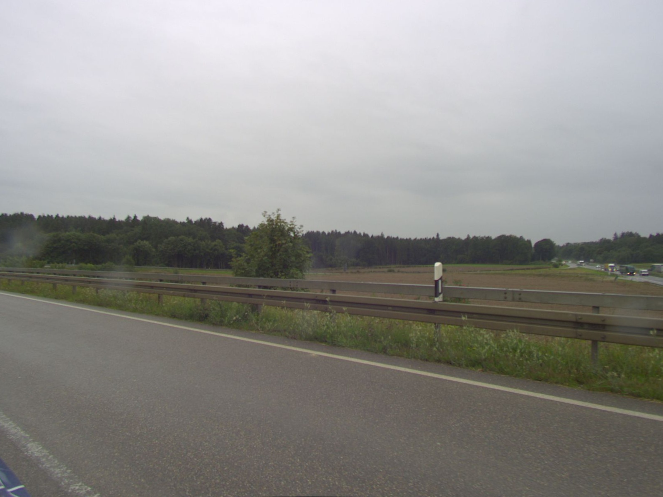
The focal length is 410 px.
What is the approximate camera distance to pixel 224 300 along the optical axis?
8.90m

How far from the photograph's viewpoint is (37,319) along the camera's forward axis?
9520 mm

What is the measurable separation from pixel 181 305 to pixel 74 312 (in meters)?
2.68

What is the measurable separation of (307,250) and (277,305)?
307 inches

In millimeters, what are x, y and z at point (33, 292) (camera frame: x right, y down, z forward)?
(-12070, 1712, 16114)

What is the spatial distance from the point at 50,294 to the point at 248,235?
7601 millimetres

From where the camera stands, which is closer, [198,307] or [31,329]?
[31,329]

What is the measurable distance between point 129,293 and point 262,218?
5.75 m

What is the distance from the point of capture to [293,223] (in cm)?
1614

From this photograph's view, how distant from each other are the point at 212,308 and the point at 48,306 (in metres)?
6.68

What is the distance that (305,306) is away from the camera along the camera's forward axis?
7479 mm

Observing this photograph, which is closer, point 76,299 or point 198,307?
point 198,307

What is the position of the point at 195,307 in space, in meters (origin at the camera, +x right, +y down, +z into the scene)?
(-3.01, 1.26, 8.95)

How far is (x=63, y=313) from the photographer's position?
10249 millimetres

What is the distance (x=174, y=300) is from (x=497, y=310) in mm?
9332

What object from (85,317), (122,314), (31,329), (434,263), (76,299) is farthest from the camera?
(76,299)

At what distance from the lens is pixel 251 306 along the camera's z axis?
878 cm

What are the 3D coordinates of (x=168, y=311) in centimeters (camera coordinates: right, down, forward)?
(-385, 144, 955)

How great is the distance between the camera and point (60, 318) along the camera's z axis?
30.7 feet

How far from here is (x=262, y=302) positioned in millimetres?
8197

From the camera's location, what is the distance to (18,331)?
25.6ft

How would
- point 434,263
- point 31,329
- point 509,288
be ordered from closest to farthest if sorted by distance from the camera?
point 509,288
point 434,263
point 31,329
